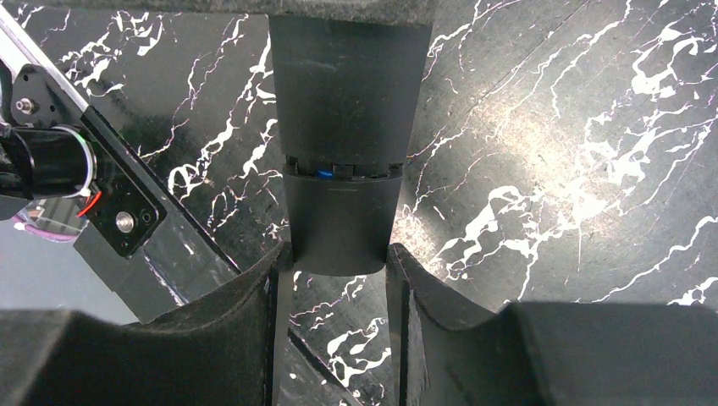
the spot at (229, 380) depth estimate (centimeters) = 7
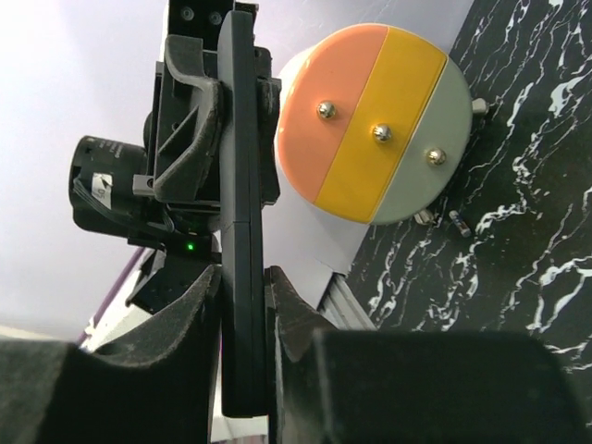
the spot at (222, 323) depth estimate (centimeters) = 12
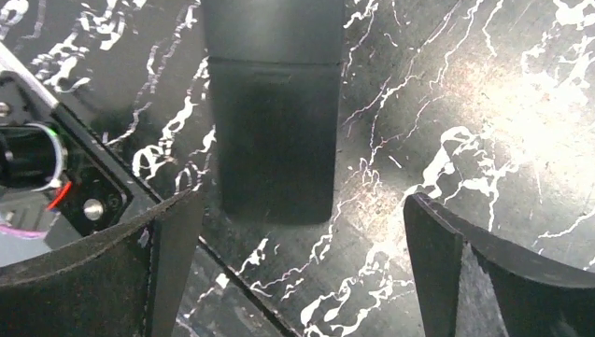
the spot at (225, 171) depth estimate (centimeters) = 13
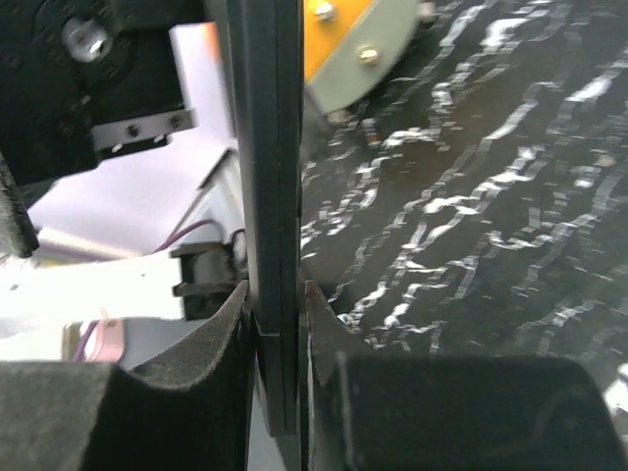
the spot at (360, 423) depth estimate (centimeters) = 3
